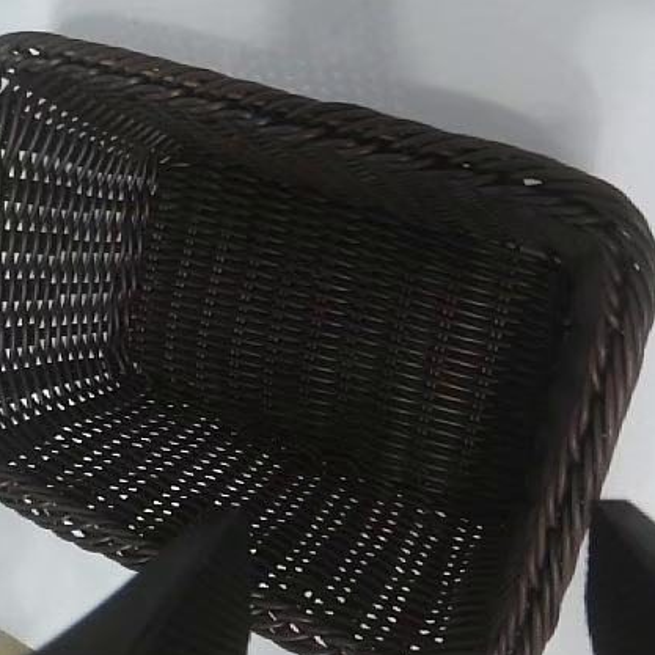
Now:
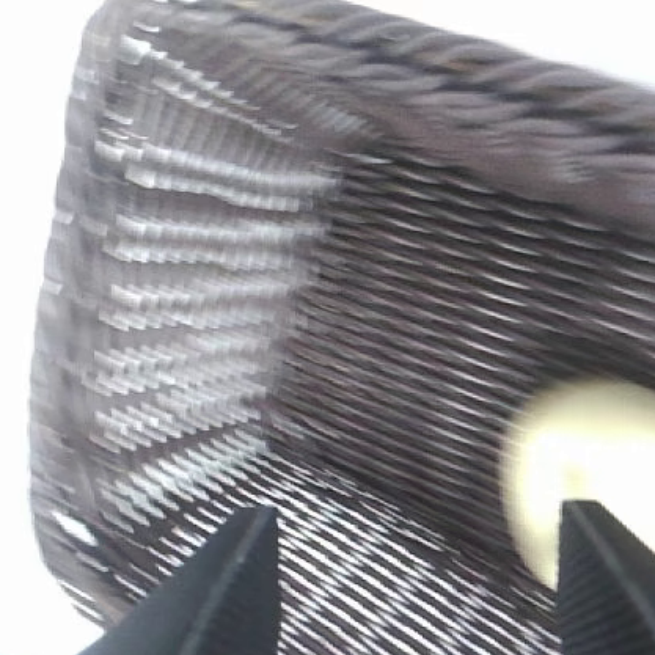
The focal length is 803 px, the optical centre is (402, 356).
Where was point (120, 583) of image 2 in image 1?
out of view
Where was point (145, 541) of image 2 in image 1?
[14, 426]
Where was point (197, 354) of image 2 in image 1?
[46, 298]
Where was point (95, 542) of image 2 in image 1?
out of view
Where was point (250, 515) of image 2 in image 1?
on the gripper
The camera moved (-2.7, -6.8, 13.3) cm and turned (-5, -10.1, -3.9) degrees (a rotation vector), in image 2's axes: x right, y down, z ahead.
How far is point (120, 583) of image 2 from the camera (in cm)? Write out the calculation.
Match in image 1: out of view, so can't triangulate
Depth ≈ 23.8 cm
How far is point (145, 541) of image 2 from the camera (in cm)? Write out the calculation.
Match in image 1: (14, 426)
Lens distortion: small
Without the rotation = (14, 426) rotated by (5, 10.1, 3.9) degrees = (176, 333)
Disparity in y = 333 - 541 = -208 px
Pixels from centre = 333 - 356 = -23 px
Depth = (focal length × move down - pixels from centre × move ahead) / disparity = (803 × (-6.8) - (-23) × 13.3) / (-208) = (-5460.4 - (-305.9)) / (-208) = -5154.5 / (-208) = 24.8 cm
